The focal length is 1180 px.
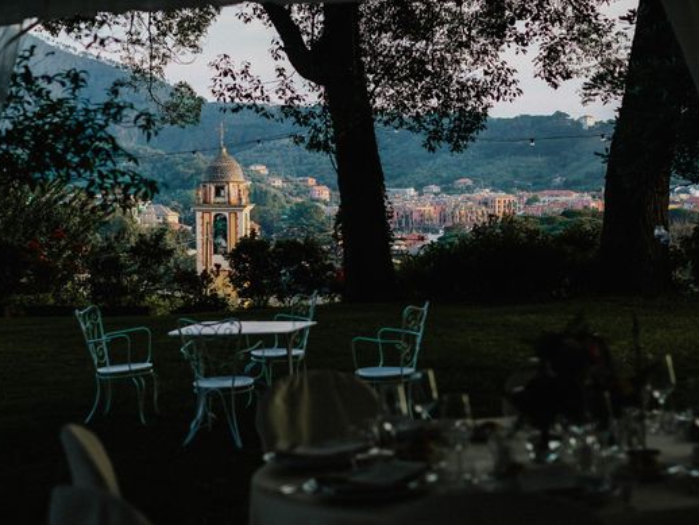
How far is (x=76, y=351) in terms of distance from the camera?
10.7m

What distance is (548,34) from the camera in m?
12.0

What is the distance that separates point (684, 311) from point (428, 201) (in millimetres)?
7111

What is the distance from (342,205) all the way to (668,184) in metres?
3.47

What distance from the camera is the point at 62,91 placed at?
7.82 metres

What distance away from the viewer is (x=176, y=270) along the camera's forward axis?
13.2m

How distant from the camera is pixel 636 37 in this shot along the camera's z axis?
10739 mm

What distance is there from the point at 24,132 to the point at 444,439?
530cm

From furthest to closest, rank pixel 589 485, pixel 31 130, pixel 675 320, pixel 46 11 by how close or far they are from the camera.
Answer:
1. pixel 675 320
2. pixel 31 130
3. pixel 46 11
4. pixel 589 485

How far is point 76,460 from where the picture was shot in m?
2.96

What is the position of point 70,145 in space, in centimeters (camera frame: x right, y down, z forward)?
(-176, -74, 746)

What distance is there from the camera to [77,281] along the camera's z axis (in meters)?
13.0

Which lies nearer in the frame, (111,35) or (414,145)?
(111,35)

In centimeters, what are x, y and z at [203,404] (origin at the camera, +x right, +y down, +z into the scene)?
(-85, 83, 687)

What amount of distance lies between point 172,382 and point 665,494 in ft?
22.7

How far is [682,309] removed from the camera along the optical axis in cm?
1140

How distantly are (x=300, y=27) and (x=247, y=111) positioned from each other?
6.79 feet

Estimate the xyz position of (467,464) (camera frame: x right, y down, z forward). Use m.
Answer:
(0.30, 0.51, 2.98)

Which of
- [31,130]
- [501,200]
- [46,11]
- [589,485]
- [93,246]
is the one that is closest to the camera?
[589,485]

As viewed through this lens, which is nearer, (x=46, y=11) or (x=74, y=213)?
(x=46, y=11)

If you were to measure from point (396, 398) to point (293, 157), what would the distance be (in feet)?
63.0

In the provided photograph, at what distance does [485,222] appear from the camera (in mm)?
13313

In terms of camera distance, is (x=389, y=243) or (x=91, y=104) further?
(x=389, y=243)
